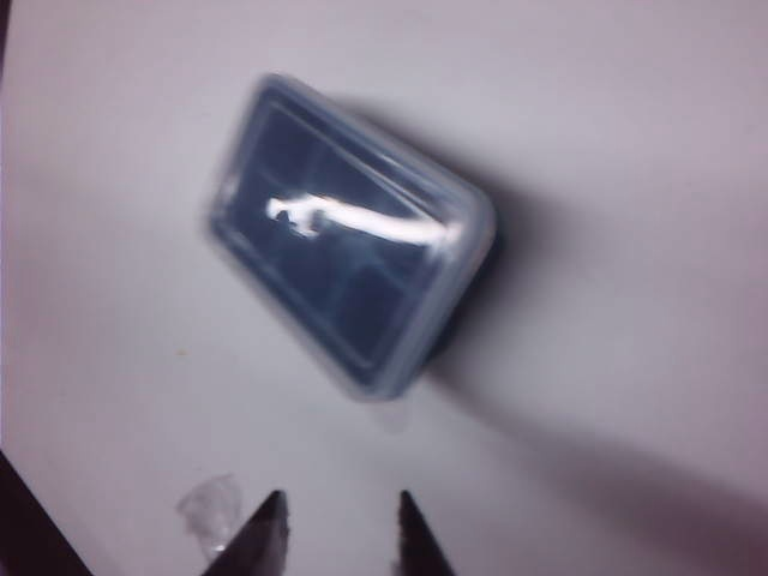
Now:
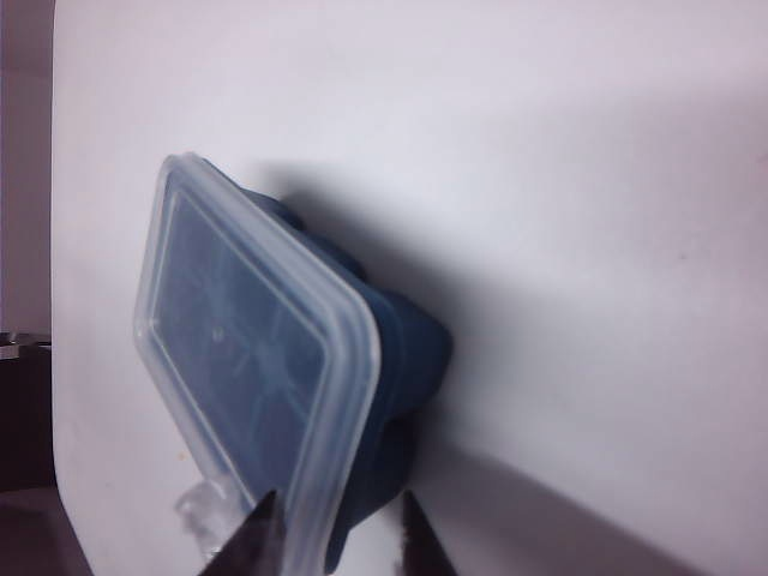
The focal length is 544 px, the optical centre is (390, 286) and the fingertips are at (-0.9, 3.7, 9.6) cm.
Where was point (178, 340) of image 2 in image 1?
[258, 225]
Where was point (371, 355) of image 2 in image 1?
[487, 234]
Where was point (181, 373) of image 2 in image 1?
[260, 252]
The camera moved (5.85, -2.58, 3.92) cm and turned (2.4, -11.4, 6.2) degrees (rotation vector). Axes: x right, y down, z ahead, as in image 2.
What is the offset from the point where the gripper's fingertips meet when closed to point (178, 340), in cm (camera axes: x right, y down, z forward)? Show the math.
Match in image 1: (258, 225)
Lens distortion: small
Without the rotation = (258, 225) rotated by (-2.4, 11.4, -6.2) degrees = (364, 258)
Shift in x = 364 - 178 = 186 px
Pixels from centre = 364 - 390 = -26 px
Depth = (focal length * move right - pixels from centre * move ahead) / shift = (544 * 5.85 - (-26) * 3.92) / 186 = (3182.4 - (-101.92)) / 186 = 3284.32 / 186 = 17.7 cm
Right of the camera = (x - centre x) * depth / focal length = (178 - 390) * 17.7 / 544 = -6.9 cm
Down from the camera = (y - centre y) * depth / focal length = (340 - 286) * 17.7 / 544 = 1.8 cm
Offset = (right, down, depth) - fingertips = (-6.9, 1.8, 17.7) - (-0.9, 3.7, 9.6) = (-6.0, -1.9, 8.1) cm
Between the fingers? no
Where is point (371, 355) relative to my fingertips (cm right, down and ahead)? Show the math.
Match in image 1: (487, 234)
Lens distortion: small
Without the rotation = (487, 234) rotated by (-2.4, 11.4, -6.2) degrees = (598, 238)
Shift in x = 598 - 371 = 227 px
Pixels from centre = 598 - 390 = 208 px
Depth = (focal length * move right - pixels from centre * move ahead) / shift = (544 * 5.85 - 208 * 3.92) / 227 = (3182.4 - 815.36) / 227 = 2367.04 / 227 = 10.4 cm
Right of the camera = (x - centre x) * depth / focal length = (371 - 390) * 10.4 / 544 = -0.4 cm
Down from the camera = (y - centre y) * depth / focal length = (355 - 286) * 10.4 / 544 = 1.3 cm
Offset = (right, down, depth) - fingertips = (-0.4, 1.3, 10.4) - (-0.9, 3.7, 9.6) = (0.5, -2.4, 0.8) cm
Between the fingers? no
